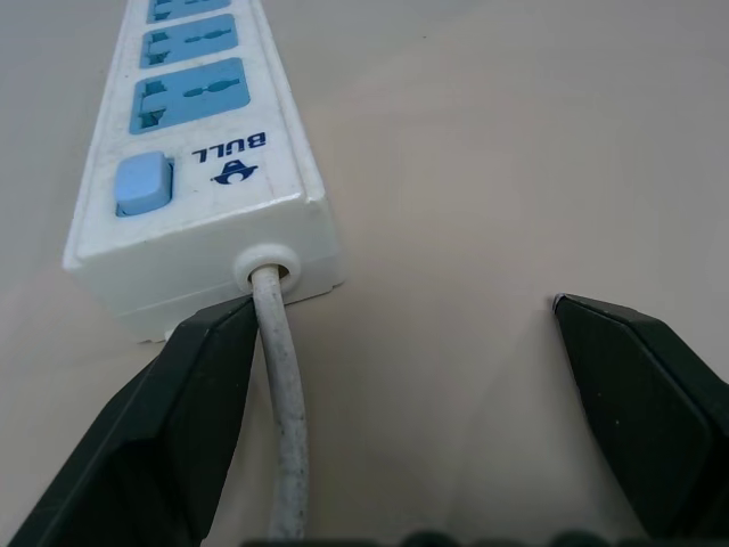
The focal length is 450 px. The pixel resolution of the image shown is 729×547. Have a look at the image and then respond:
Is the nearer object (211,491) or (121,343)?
(211,491)

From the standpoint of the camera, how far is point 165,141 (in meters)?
0.109

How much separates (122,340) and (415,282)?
0.080 m

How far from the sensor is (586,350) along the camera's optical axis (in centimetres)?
8.7

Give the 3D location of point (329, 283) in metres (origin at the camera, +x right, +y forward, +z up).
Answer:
(-0.009, 0.115, -0.002)

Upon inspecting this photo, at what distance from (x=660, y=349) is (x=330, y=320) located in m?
0.072

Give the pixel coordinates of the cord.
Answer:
(281, 377)

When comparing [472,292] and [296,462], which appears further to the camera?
[472,292]

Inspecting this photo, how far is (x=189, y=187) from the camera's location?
97 mm

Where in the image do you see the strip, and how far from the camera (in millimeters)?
(204, 171), 100 millimeters

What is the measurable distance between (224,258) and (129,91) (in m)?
0.068

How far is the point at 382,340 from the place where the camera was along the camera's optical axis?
0.364 ft

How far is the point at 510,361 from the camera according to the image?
0.104 m

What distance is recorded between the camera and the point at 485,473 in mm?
90

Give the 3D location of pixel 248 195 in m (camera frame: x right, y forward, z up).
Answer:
(-0.025, 0.096, 0.017)

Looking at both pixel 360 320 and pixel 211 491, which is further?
pixel 360 320

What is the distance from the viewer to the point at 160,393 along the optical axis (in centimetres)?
6.1

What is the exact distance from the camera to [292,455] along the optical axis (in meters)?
0.082

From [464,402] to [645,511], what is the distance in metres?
0.038
